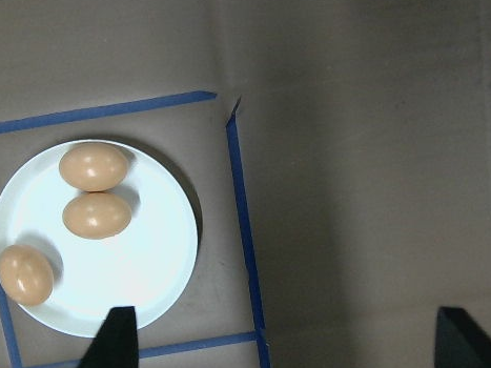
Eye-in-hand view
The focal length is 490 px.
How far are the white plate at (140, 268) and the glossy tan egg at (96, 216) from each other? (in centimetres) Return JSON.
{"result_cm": 7.8}
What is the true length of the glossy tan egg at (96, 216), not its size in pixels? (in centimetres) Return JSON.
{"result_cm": 5.6}
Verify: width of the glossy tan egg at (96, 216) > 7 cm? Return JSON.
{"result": false}
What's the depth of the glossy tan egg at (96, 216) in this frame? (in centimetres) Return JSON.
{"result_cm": 40.6}
